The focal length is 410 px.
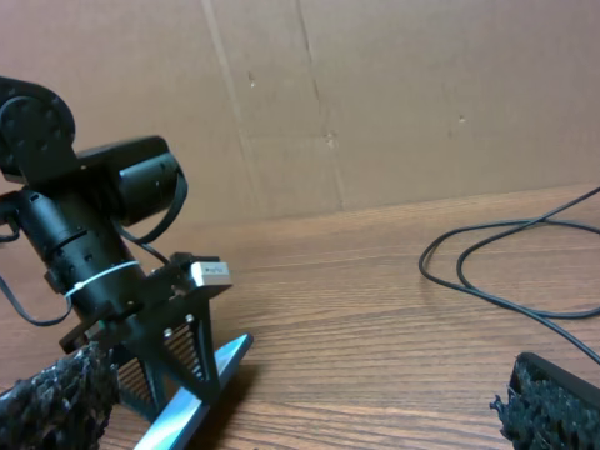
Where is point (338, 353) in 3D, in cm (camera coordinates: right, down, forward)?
(3.5, 11.7, 36.9)

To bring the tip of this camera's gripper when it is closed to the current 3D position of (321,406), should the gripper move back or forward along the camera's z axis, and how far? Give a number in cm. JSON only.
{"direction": "forward", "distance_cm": 22.4}

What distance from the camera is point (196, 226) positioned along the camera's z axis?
30.03 inches

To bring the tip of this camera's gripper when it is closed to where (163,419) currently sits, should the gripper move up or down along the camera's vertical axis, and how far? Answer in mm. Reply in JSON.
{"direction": "down", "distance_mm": 111}

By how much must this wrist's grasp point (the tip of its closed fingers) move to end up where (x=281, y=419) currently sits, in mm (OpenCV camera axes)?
(-17, 119, 225)

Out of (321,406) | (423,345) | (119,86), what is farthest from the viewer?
(119,86)

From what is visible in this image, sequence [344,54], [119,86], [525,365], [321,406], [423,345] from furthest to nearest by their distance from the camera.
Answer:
[119,86], [344,54], [423,345], [321,406], [525,365]

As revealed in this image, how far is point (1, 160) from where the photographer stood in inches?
10.64

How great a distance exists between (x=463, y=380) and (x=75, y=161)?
329mm

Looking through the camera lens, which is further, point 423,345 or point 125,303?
point 423,345

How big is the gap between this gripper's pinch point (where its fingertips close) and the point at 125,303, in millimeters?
223

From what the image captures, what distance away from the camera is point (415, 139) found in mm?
575

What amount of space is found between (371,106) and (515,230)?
0.255 m

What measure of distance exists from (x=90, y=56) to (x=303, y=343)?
59.7 centimetres

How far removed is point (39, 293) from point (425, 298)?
2.004ft

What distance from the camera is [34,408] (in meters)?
0.070

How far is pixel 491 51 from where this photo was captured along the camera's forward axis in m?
0.500

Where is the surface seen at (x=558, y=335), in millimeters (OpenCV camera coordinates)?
(208, 89, 317)

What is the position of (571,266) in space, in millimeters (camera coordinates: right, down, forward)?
(267, 41, 385)

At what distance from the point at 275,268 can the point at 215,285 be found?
0.186 metres

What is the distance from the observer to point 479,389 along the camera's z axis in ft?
0.964

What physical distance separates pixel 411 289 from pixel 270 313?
156 millimetres

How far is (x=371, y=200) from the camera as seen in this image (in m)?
0.636

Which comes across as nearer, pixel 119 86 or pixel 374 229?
pixel 374 229

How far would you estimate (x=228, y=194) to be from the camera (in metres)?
0.712

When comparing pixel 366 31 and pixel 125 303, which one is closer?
pixel 125 303

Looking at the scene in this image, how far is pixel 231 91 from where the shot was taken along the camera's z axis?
24.78 inches
